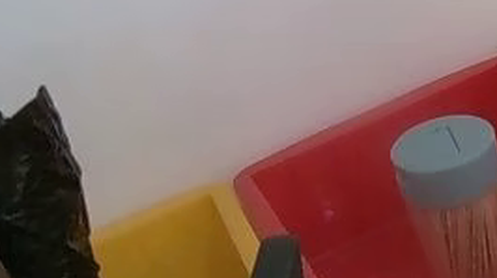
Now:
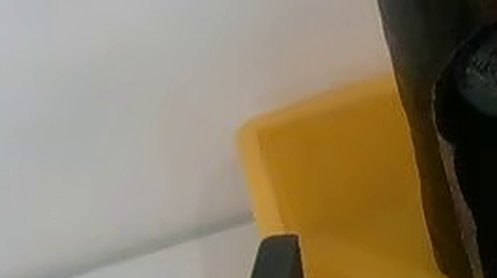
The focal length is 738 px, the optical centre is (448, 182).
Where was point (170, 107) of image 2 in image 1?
out of view
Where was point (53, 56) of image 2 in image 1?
out of view
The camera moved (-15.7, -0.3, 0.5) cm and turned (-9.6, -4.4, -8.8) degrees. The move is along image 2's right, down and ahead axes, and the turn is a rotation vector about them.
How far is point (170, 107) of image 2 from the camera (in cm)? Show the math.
Match in image 1: out of view, so can't triangulate
Estimated depth ≈ 36.9 cm
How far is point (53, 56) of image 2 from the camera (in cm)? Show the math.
Match in image 1: out of view, so can't triangulate
Estimated depth ≈ 32.5 cm
